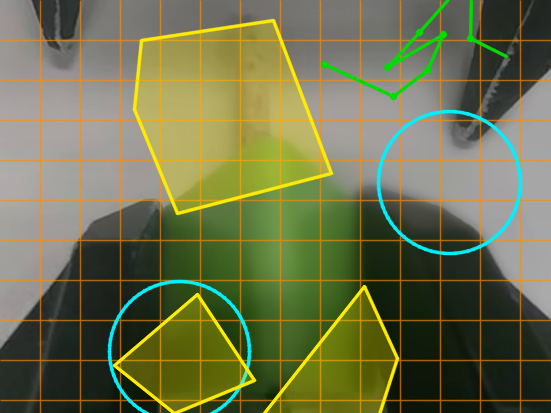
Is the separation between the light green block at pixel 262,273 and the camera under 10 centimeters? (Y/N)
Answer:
Y
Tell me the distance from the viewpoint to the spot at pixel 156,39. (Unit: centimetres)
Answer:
12.4
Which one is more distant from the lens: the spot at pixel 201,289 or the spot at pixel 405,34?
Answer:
spot at pixel 405,34
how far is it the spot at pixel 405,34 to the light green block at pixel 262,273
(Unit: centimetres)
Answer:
7.1
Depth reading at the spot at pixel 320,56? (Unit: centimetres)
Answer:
12.6
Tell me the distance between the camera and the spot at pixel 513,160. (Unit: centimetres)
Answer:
11.8
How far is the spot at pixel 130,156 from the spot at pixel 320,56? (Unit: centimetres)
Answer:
4.3
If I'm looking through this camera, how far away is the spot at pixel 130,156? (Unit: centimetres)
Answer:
11.2
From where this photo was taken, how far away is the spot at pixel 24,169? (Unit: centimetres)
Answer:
10.9
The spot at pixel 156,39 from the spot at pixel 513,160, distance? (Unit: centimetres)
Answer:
7.1
